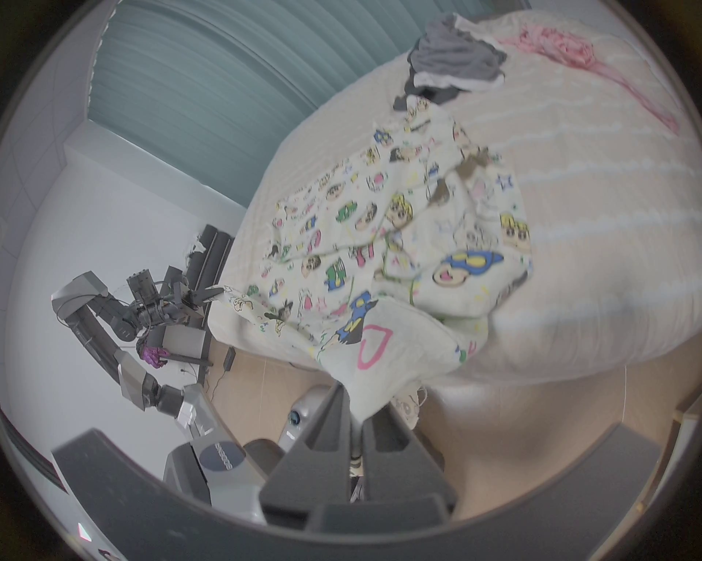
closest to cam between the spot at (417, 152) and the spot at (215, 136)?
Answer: The spot at (417, 152).
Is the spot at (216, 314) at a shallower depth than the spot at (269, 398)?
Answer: Yes.
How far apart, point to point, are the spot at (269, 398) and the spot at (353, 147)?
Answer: About 124.4 centimetres.
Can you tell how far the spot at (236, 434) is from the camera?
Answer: About 103.1 centimetres.
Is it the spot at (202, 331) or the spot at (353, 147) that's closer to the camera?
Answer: The spot at (353, 147).
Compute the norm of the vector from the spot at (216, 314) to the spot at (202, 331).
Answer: About 173.4 centimetres.
